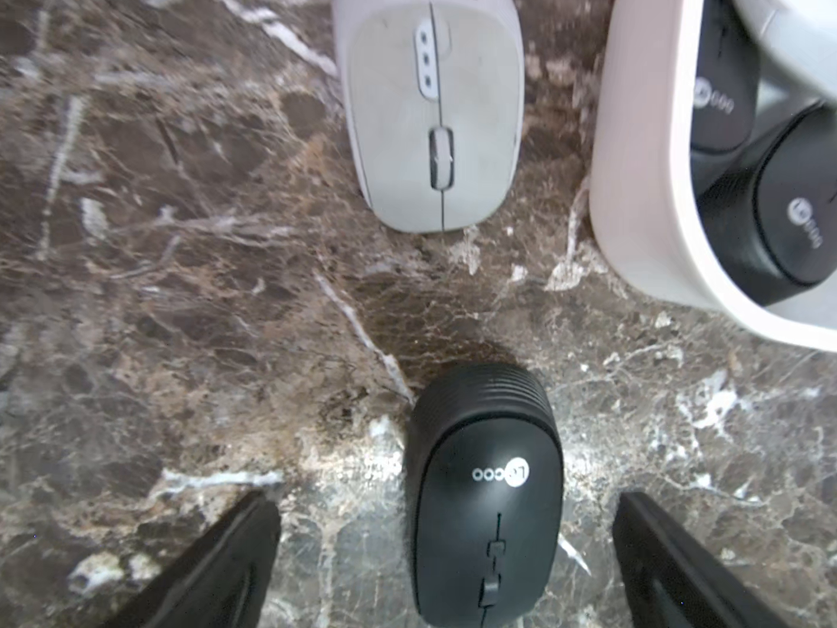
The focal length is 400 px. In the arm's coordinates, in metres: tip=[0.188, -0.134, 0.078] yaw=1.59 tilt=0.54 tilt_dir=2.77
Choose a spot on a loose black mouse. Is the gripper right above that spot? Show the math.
Loose black mouse: pixel (483, 505)
Spot straight below the gripper: (417, 443)
Error right in the picture ≈ 0.022 m
Error up in the picture ≈ -0.018 m
Picture right, in the arm's axes = (cos(yaw), sin(yaw)) = (cos(1.59), sin(1.59)) = (-0.019, 1.000)
Picture up, in the arm's axes = (-sin(yaw), cos(yaw)) = (-1.000, -0.019)
Move = error right × picture right + error up × picture up = 0.022 × (-0.019, 1.000) + (-0.018) × (-1.000, -0.019) = (0.018, 0.022) m
New position = tip + move = (0.188, -0.134) + (0.018, 0.022) = (0.206, -0.112) m
Length of the move = √(0.018² + 0.022²) = 0.028 m
Lined up (within 0.02 m)? 0.028 ≥ 0.02, so no
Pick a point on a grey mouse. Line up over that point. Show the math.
Grey mouse: pixel (432, 93)
Spot straight below the gripper: (417, 443)
Error right in the picture ≈ 0.003 m
Error up in the picture ≈ 0.108 m
Picture right, in the arm's axes = (cos(yaw), sin(yaw)) = (cos(1.59), sin(1.59)) = (-0.019, 1.000)
Picture up, in the arm's axes = (-sin(yaw), cos(yaw)) = (-1.000, -0.019)
Move = error right × picture right + error up × picture up = 0.003 × (-0.019, 1.000) + 0.108 × (-1.000, -0.019) = (-0.108, 0.001) m
New position = tip + move = (0.188, -0.134) + (-0.108, 0.001) = (0.080, -0.133) m
Length of the move = √((-0.108)² + 0.001²) = 0.108 m
Lined up already (within 0.02 m)? 0.108 ≥ 0.02, so no
